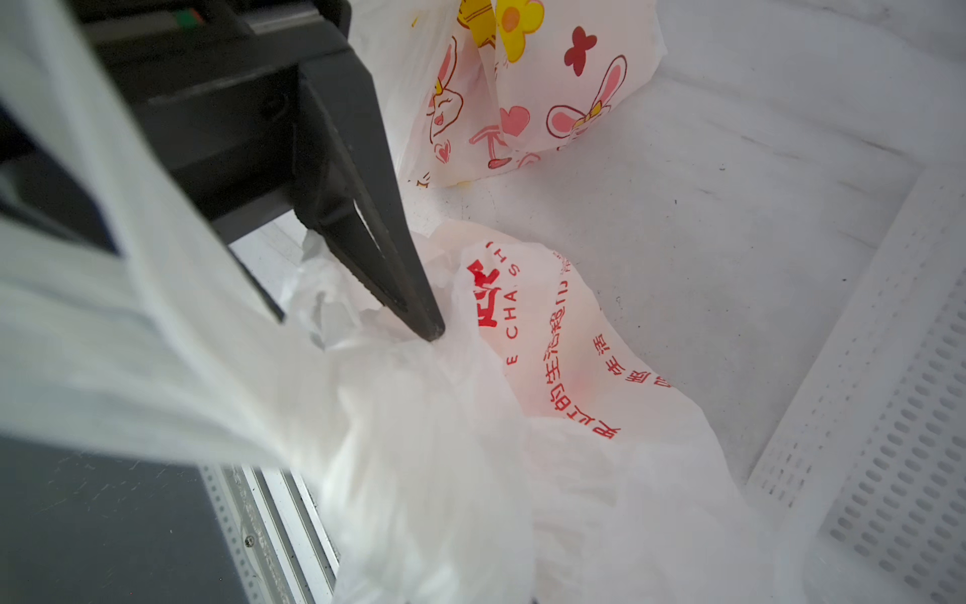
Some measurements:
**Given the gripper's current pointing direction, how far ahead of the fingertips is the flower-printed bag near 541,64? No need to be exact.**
around 0.20 meters

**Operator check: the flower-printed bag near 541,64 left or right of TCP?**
right

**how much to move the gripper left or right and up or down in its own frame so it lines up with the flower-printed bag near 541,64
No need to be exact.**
right by 0.05 meters, up by 0.12 meters

